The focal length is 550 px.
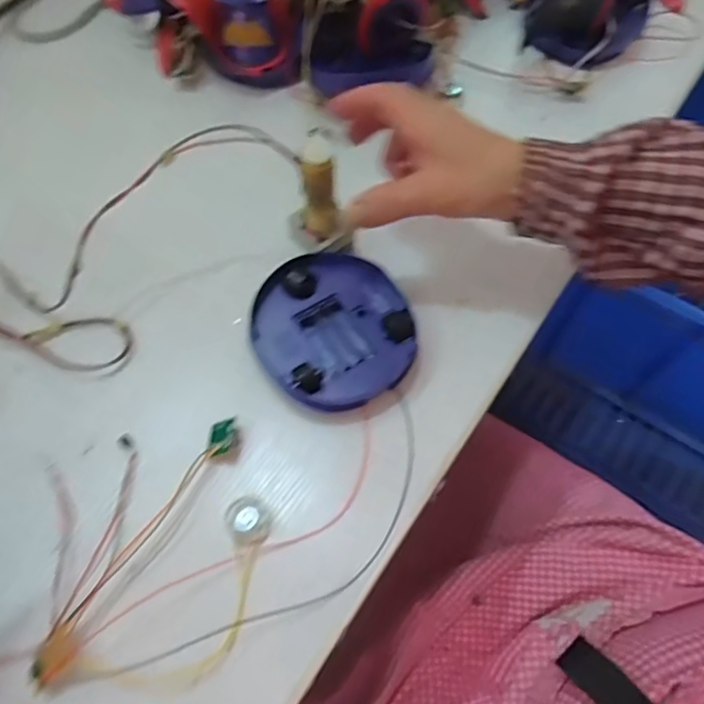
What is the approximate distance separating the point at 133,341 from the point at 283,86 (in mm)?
277

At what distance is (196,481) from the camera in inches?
13.56

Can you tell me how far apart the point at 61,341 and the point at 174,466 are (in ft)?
0.40

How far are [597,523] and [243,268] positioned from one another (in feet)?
1.20

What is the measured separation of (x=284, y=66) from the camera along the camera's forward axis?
0.49 metres

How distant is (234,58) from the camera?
48.4 centimetres

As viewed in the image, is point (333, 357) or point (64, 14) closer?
point (333, 357)

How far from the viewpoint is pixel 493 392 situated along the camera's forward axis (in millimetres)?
378

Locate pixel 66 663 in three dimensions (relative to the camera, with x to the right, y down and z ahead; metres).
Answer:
(-0.148, 0.161, 0.287)

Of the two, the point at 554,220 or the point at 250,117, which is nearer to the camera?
the point at 554,220

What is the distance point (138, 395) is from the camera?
367mm

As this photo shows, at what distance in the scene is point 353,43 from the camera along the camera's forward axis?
0.50m

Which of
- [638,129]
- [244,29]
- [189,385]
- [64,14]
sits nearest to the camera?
[638,129]

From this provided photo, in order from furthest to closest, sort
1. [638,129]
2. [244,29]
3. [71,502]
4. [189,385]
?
1. [244,29]
2. [189,385]
3. [71,502]
4. [638,129]

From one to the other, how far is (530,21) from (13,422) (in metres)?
0.55

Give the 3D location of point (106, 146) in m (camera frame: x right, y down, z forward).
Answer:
(-0.221, -0.185, 0.500)

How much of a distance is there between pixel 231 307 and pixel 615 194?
0.26 m

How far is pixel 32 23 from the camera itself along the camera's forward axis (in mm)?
536

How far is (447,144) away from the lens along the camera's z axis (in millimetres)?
323

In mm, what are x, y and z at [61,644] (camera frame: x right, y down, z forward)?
(-154, 155, 293)

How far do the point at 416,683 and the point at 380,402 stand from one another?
0.25 metres

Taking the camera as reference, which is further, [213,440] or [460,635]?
[460,635]

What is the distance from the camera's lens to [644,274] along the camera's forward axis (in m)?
0.34
